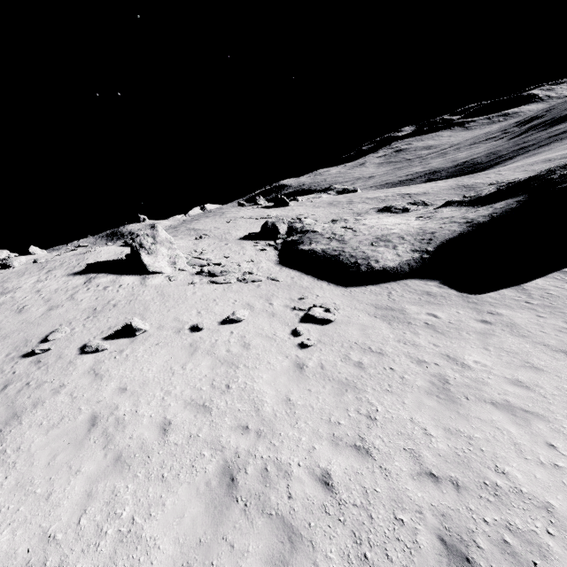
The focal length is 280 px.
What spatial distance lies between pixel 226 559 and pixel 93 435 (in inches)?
185

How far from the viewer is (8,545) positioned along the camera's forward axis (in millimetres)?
5059

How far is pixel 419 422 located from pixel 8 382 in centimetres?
1259

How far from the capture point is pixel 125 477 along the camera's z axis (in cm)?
608

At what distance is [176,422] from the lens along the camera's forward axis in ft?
24.5

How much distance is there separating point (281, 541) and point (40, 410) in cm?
771

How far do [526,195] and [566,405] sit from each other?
19126mm

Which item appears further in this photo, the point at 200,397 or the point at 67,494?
the point at 200,397

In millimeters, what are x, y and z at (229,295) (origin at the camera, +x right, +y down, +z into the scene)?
(-3028, 676, 16016)

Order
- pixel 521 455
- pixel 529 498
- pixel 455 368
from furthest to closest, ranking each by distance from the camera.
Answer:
pixel 455 368
pixel 521 455
pixel 529 498

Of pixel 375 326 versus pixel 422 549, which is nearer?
pixel 422 549

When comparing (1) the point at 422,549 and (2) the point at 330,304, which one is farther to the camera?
(2) the point at 330,304

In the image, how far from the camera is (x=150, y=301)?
591 inches

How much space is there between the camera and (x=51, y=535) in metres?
5.15

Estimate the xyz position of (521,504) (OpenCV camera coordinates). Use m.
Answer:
(4.07, 3.78, 4.85)

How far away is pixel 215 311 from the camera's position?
46.0 ft

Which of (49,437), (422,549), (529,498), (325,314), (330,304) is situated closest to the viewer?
(422,549)

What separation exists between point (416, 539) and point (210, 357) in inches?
298

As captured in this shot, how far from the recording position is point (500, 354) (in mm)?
8992

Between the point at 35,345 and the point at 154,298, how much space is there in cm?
527

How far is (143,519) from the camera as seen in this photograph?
5309mm

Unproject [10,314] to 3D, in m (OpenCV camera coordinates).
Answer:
(-13.53, 1.56, 14.04)

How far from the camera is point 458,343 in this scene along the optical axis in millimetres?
9969
